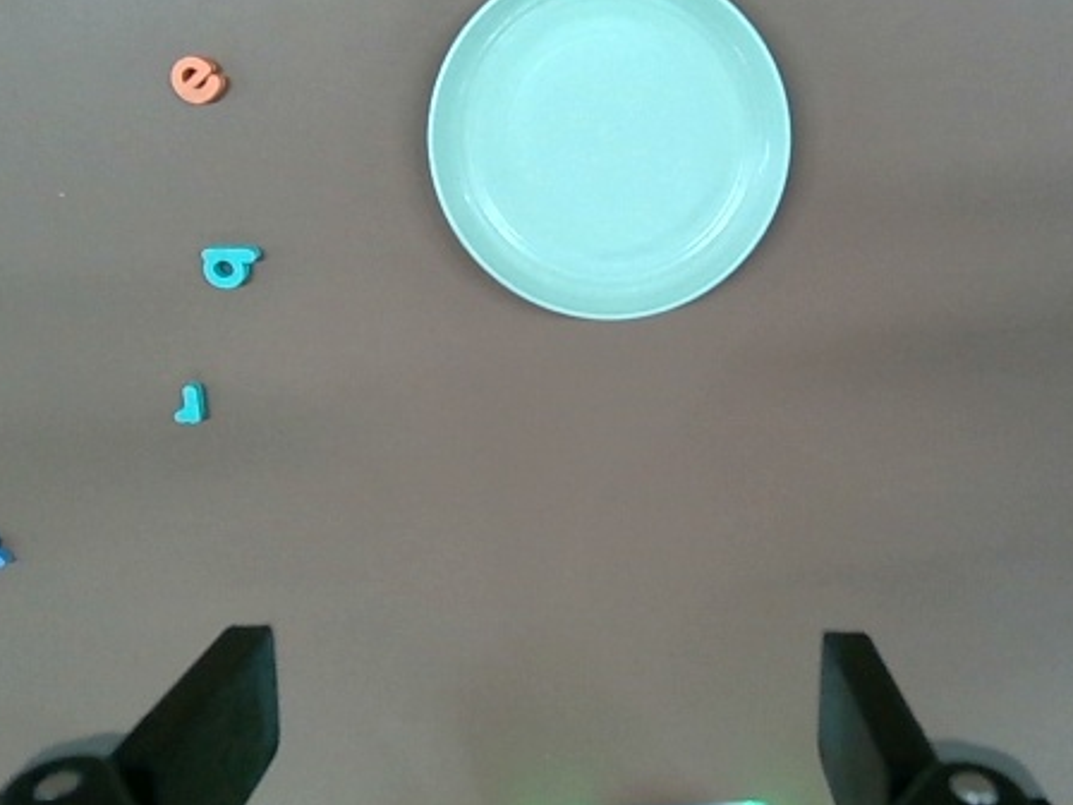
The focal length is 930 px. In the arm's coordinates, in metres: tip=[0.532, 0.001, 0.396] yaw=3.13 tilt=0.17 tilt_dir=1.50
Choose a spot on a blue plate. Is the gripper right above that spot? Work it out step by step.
Blue plate: pixel (609, 109)
Spot straight below the gripper: (599, 226)
Error right in the picture ≈ 0.006 m
Error up in the picture ≈ 0.068 m
Picture right, in the arm's axes = (cos(yaw), sin(yaw)) = (cos(3.13), sin(3.13)) = (-1.000, 0.012)
Picture up, in the arm's axes = (-sin(yaw), cos(yaw)) = (-0.012, -1.000)
Move = error right × picture right + error up × picture up = 0.006 × (-1.000, 0.012) + 0.068 × (-0.012, -1.000) = (-0.007, -0.068) m
Goal = tip + move = (0.532, 0.001) + (-0.007, -0.068) = (0.525, -0.067) m
Distance to move = √((-0.007)² + (-0.068)²) = 0.068 m
Lined up (within 0.02 m)? 0.068 ≥ 0.02, so no
